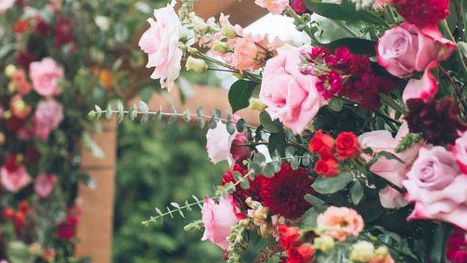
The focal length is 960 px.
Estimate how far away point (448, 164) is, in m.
0.847
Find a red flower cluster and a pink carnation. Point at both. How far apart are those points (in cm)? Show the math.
Red flower cluster: pixel (350, 77), depth ≈ 91.7 cm
Pink carnation: pixel (290, 90), depth ≈ 91.2 cm
Difference across the image ≈ 5.9 cm
Depth difference = 91.7 − 91.2 = 0.5 cm
Total distance = √(difference across the image² + depth difference²) = √(5.9² + 0.5²) = 5.9 cm
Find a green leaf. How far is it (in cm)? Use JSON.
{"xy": [339, 10], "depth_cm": 90.2}
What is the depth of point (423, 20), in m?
0.852
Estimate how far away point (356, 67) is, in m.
0.912
